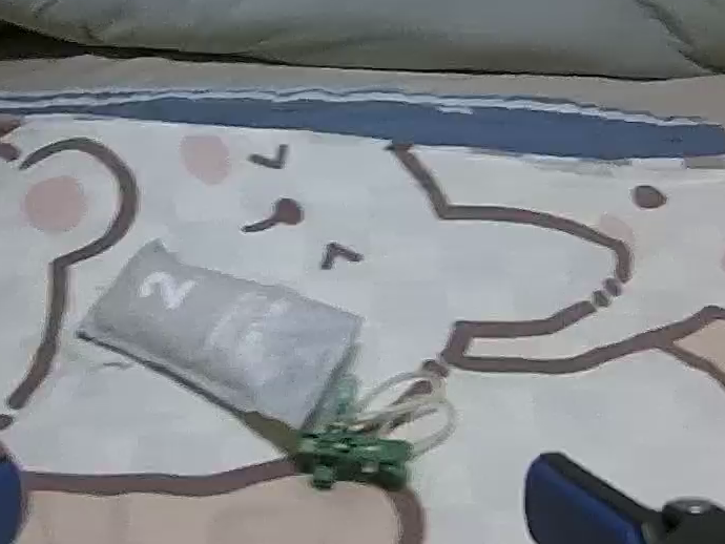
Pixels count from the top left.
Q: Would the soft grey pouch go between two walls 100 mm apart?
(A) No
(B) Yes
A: (B) Yes
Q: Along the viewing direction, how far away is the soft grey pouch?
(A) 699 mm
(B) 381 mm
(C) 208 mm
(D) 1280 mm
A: (B) 381 mm
